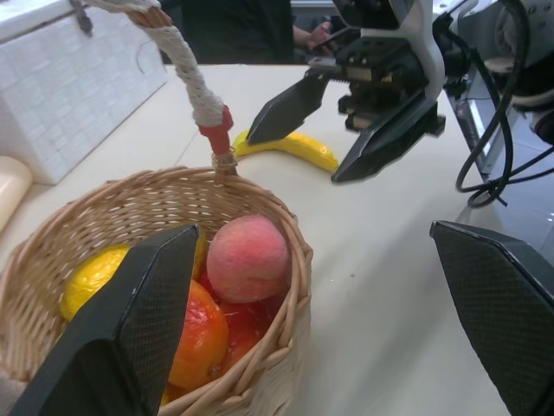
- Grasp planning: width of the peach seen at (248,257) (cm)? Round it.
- about 5 cm
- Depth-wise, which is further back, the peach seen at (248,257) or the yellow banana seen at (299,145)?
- the yellow banana
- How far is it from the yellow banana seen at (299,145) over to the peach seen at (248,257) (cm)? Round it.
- about 26 cm
